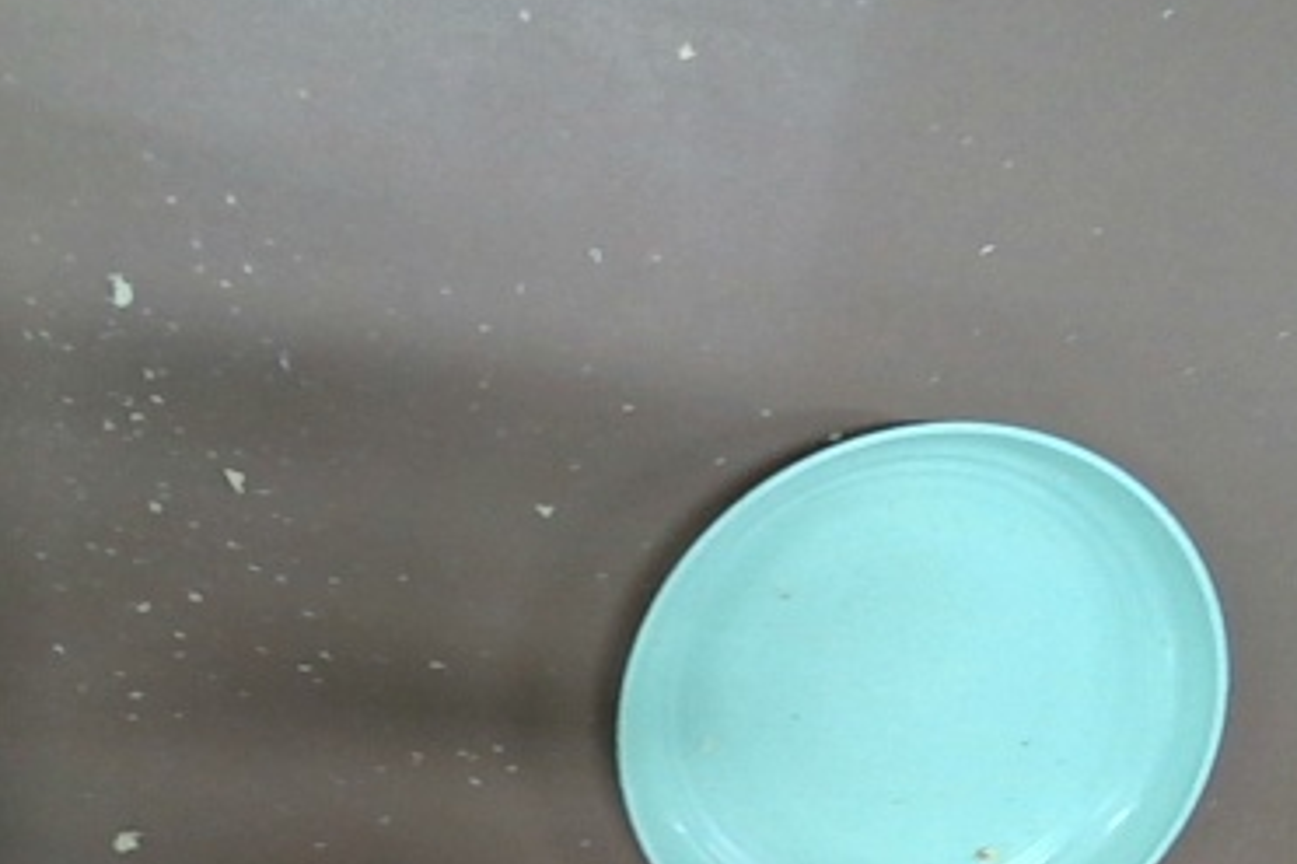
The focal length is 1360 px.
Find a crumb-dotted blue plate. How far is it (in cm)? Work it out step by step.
Pixel: (928, 683)
Opposite edges: (620, 706), (1225, 706)
Apparent size = 1225 − 620 = 605 px
True size ≈ 20.3 cm
Distance from the camera = focal length × true size ÷ apparent size = 1360 × 20.3 ÷ 605 = 45.6 cm
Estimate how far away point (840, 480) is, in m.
0.428
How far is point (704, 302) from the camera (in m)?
0.417
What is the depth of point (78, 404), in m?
0.420
